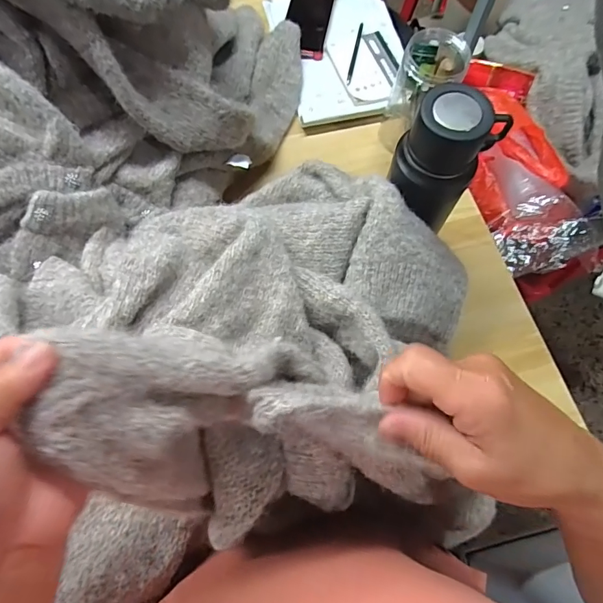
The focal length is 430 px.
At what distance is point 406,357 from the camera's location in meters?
0.21

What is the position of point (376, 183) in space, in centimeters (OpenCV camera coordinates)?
(7.7, -12.2, 44.0)

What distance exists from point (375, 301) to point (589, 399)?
112.0cm

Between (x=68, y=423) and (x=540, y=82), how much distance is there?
86.0 cm

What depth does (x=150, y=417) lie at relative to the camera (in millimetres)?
209

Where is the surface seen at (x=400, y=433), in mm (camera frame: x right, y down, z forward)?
(52, 69, 222)

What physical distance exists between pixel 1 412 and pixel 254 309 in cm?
21.4

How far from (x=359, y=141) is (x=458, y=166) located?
29.3 centimetres

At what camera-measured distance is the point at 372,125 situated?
25.99 inches

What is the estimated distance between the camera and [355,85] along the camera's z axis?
2.258 feet

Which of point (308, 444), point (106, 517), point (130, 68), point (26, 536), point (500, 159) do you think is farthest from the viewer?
point (500, 159)

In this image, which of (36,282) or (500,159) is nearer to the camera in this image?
(36,282)

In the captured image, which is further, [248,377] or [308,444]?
[308,444]

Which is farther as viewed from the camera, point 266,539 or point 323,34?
point 323,34

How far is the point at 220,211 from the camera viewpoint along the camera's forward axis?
0.43 m

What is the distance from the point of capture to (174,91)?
1.630ft

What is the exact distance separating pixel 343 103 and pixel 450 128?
35.3 cm

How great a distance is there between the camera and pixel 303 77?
0.70 metres

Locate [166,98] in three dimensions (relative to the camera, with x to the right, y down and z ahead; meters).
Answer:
(-0.157, -0.238, 0.499)

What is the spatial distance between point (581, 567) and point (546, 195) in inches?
20.83

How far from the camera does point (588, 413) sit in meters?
1.18

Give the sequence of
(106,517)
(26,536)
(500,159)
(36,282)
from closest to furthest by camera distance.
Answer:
(26,536) → (106,517) → (36,282) → (500,159)

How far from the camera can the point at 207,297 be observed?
34.4 cm
